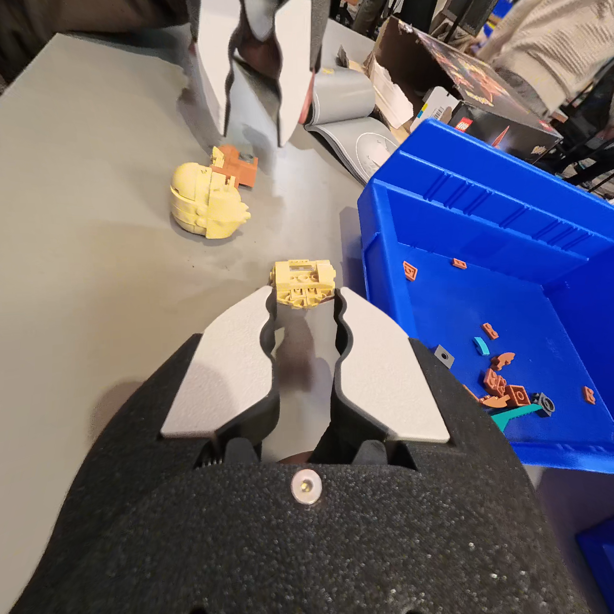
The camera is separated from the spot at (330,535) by 4.4 cm.
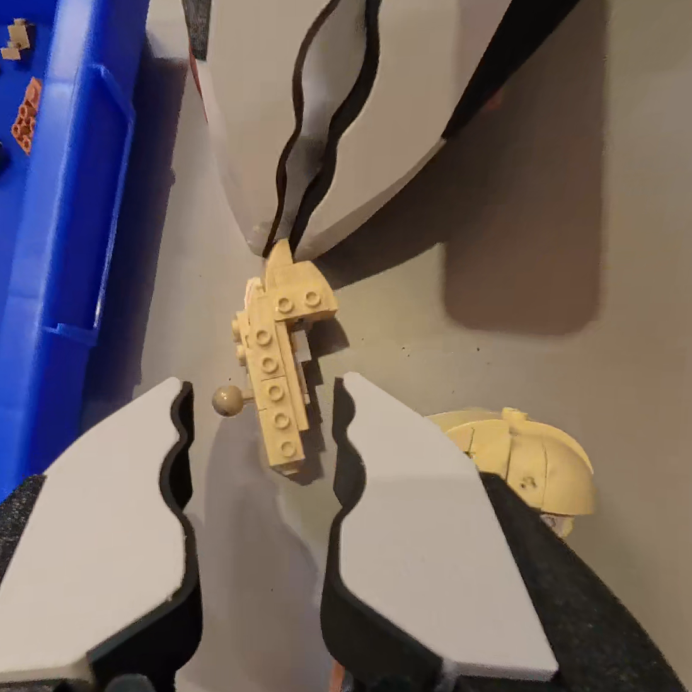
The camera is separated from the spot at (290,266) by 16.0 cm.
